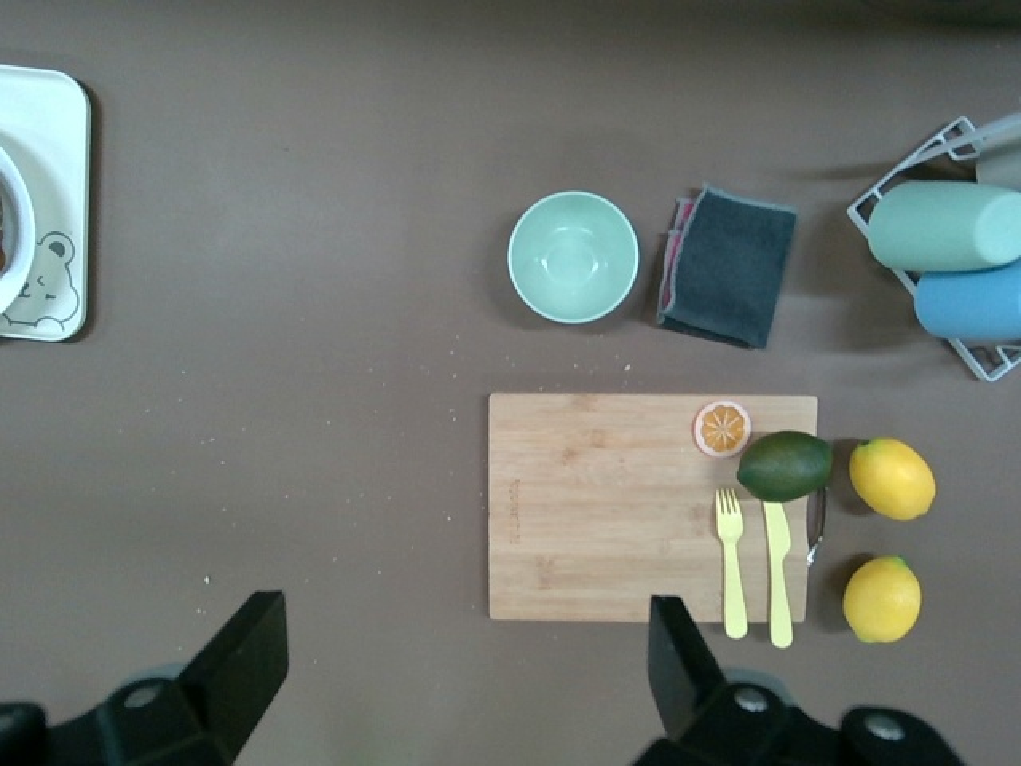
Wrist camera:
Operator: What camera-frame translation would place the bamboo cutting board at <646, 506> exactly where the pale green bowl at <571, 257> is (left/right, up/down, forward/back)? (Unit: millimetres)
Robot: 78 to the left, then 248 up, then 23 back
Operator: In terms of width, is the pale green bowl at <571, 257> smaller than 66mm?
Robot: no
